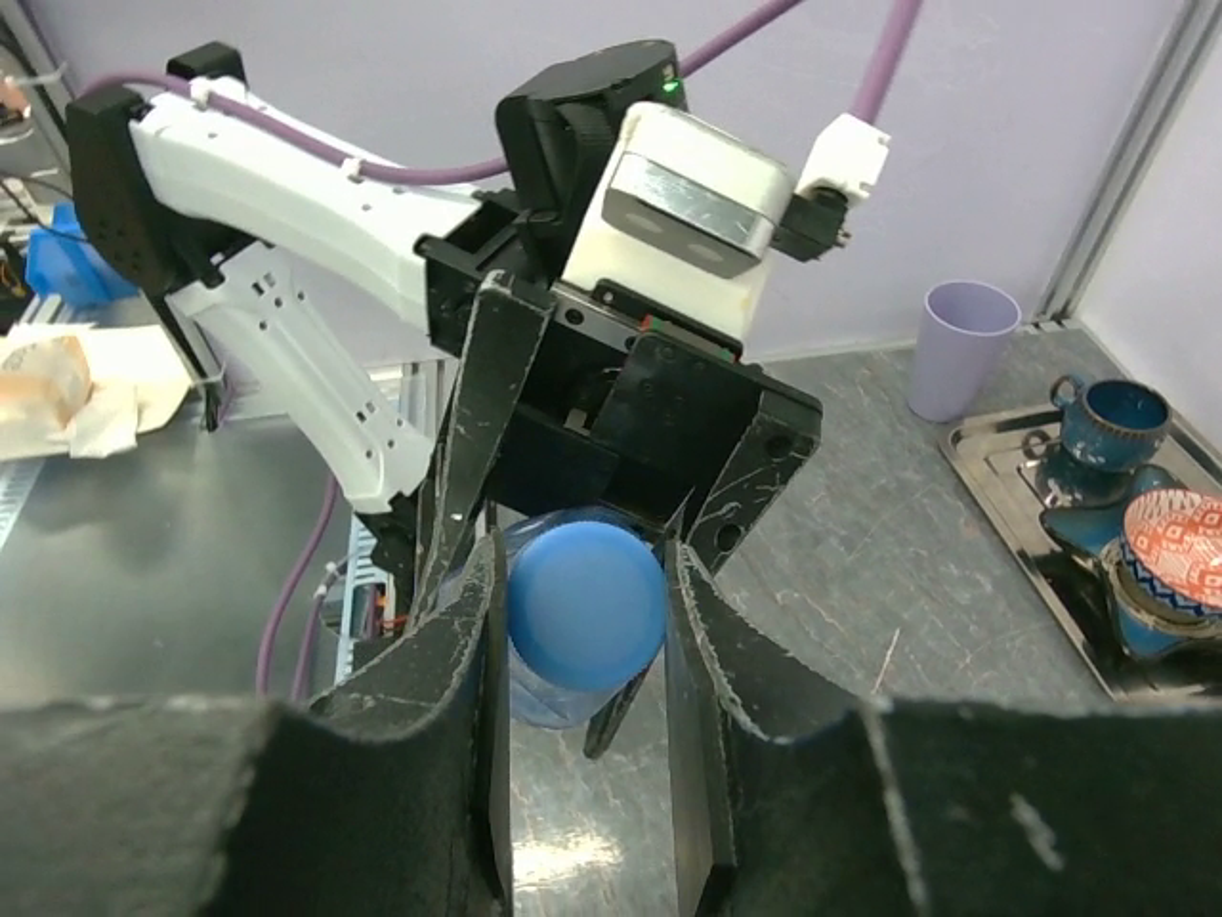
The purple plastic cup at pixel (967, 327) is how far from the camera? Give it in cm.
74.9 cm.
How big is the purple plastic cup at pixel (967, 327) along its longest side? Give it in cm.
14.5 cm.
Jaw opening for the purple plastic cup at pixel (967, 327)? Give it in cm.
7.7 cm.
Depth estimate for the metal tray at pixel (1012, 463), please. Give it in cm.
74.0 cm.
